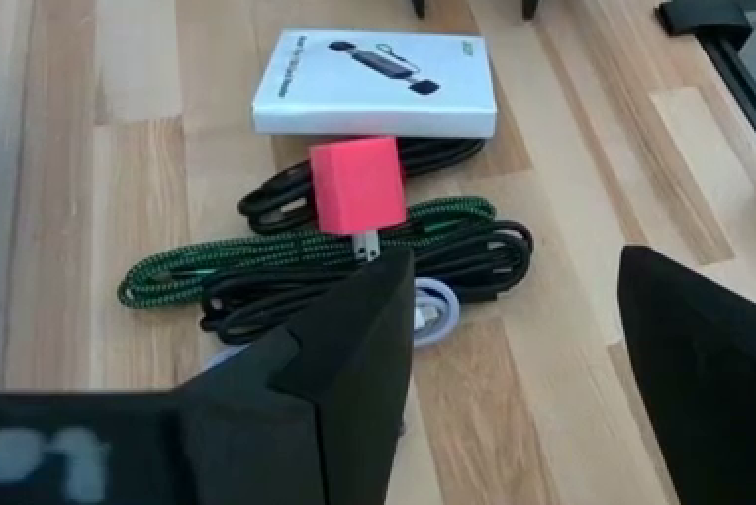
- The red block — how wide is it in reality? Spell it out.
- Thirty-eight millimetres.
- What's the camera depth reading for the red block? Spell it out.
- Two hundred seventy-two millimetres.
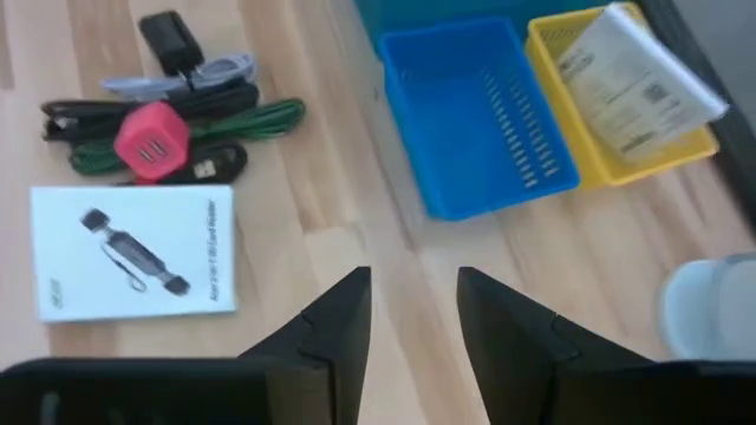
- The white printed cardboard box located at (132, 242) — how wide is it in reality? Spell it out.
- Eighty-three millimetres.
- What's the camera depth reading for the white printed cardboard box located at (132, 242)? Spell it out.
- Two hundred forty-three millimetres.
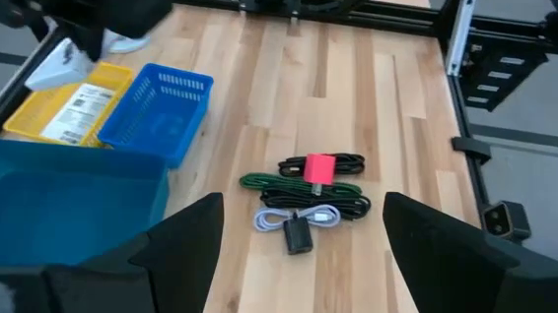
- The small black plug-in charger block located at (297, 228) — how wide is it in reality? Spell it out.
- Thirty-two millimetres.
- What's the camera depth reading for the small black plug-in charger block located at (297, 228)? Spell it out.
- Three hundred ninety-eight millimetres.
